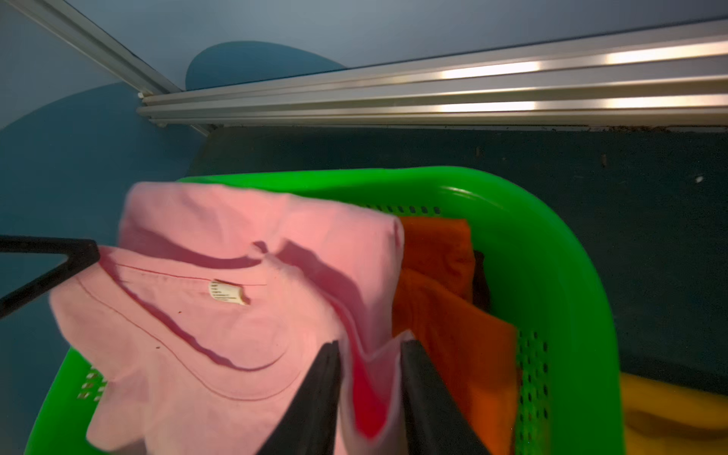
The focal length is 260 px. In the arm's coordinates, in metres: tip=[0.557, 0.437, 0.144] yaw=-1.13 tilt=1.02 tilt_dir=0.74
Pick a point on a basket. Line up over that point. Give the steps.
Basket: pixel (547, 291)
Spot straight below the gripper: (363, 366)
Gap right in the image ≈ 0.070 m
Gap up in the image ≈ 0.028 m
Image right, in the arm's axes = (cos(yaw), sin(yaw)) = (cos(-1.13), sin(-1.13)) = (0.427, -0.904)
Image up, in the arm's axes = (-sin(yaw), cos(yaw)) = (0.904, 0.427)
Move = gap right * image right + gap up * image up = 0.070 * (0.427, -0.904) + 0.028 * (0.904, 0.427) = (0.055, -0.051) m
Target = tip + move = (0.557, 0.437) + (0.055, -0.051) = (0.612, 0.386) m
Distance to move = sqrt(0.055^2 + (-0.051)^2) = 0.075 m
Lined up before the move (within 0.02 m)? 0.075 >= 0.02, so no
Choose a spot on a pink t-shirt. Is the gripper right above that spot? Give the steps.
Pink t-shirt: pixel (203, 364)
Spot straight below the gripper: (363, 366)
Gap right in the image ≈ -0.156 m
Gap up in the image ≈ 0.000 m
Image right, in the arm's axes = (cos(yaw), sin(yaw)) = (cos(-1.13), sin(-1.13)) = (0.427, -0.904)
Image up, in the arm's axes = (-sin(yaw), cos(yaw)) = (0.904, 0.427)
Move = gap right * image right + gap up * image up = -0.156 * (0.427, -0.904) + 0.000 * (0.904, 0.427) = (-0.067, 0.141) m
Target = tip + move = (0.557, 0.437) + (-0.067, 0.141) = (0.490, 0.578) m
Distance to move = sqrt((-0.067)^2 + 0.141^2) = 0.156 m
Lined up (within 0.02 m)? 0.156 >= 0.02, so no
